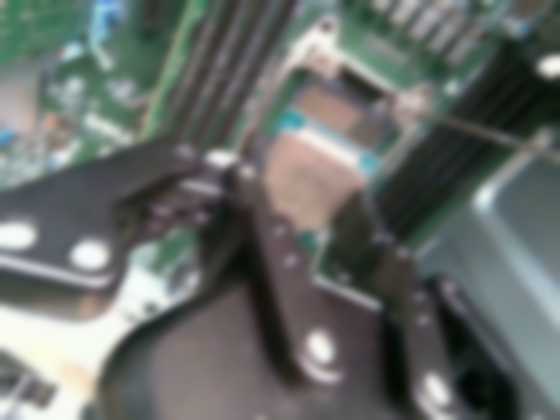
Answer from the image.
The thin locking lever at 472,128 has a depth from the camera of 13.5 cm.
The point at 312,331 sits 6.5 cm from the camera.
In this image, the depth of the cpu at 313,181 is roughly 14.1 cm.
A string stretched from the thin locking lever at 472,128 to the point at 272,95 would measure 8.9 cm.
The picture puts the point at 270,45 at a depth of 15.4 cm.
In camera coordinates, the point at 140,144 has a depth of 9.5 cm.
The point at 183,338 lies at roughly 5.8 cm from the camera.
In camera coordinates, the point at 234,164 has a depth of 11.1 cm.
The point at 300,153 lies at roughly 13.6 cm from the camera.
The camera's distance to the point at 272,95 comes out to 16.8 cm.
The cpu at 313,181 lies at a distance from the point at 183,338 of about 9.4 cm.
